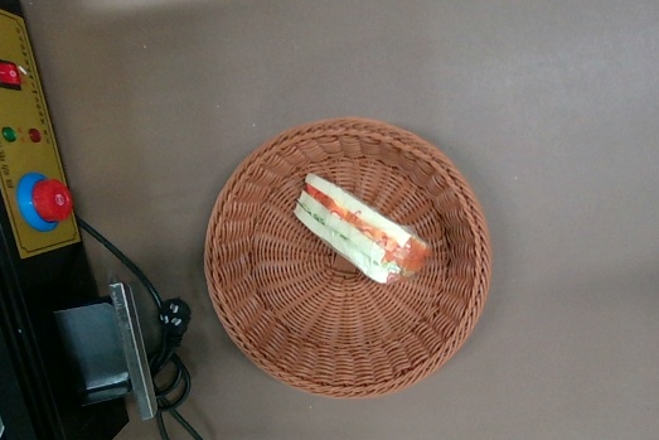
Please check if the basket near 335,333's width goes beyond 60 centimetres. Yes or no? No.
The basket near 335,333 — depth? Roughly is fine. 22 inches.
